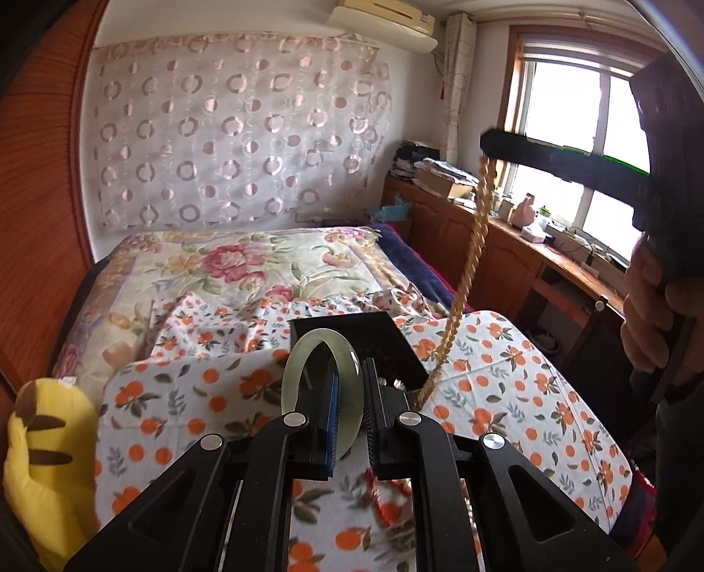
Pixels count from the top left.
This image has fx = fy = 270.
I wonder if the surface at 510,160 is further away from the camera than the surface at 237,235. No
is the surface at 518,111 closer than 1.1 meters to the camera No
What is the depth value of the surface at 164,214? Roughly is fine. 1.6 meters
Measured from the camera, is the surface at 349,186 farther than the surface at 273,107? Yes
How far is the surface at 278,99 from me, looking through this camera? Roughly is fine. 1.5 meters
